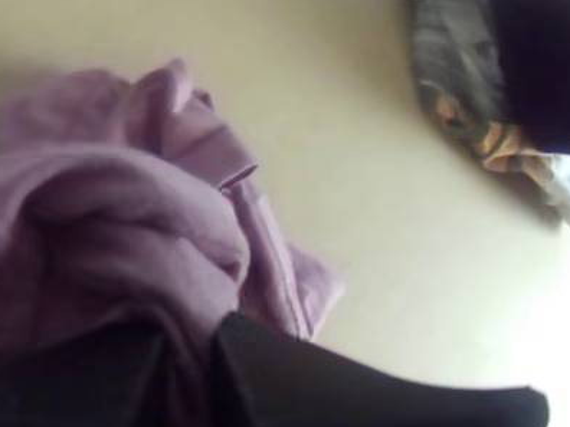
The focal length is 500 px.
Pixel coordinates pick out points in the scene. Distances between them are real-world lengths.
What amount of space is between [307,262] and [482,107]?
0.243 meters

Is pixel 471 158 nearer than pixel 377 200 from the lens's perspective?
No

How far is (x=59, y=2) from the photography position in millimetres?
284

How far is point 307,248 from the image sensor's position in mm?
309

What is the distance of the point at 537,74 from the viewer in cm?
37.4

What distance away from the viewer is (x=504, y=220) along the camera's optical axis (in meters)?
0.423

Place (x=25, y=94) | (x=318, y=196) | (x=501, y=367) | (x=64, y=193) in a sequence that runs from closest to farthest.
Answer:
(x=64, y=193) → (x=25, y=94) → (x=318, y=196) → (x=501, y=367)

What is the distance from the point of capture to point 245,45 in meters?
0.346

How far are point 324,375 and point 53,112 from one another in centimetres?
21.8

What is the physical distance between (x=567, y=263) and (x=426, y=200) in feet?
0.711

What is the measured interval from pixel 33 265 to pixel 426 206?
0.326 metres

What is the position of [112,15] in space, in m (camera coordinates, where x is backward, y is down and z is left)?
(-0.300, -0.134, 0.112)

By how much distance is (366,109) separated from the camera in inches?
15.01

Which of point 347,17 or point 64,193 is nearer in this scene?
point 64,193

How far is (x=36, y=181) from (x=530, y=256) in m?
0.443

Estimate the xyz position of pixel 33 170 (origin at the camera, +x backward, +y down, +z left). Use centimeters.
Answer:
(-9.3, -0.9, 5.1)

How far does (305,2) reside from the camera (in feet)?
1.309

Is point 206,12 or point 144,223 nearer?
point 144,223

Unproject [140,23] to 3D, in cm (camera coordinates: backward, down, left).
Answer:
(-30.8, -12.9, 9.5)

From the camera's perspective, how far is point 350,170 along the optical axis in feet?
1.149

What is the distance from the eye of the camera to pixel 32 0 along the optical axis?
0.901 feet

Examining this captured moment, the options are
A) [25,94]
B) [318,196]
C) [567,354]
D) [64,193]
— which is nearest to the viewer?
[64,193]

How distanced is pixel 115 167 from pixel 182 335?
3.7 centimetres
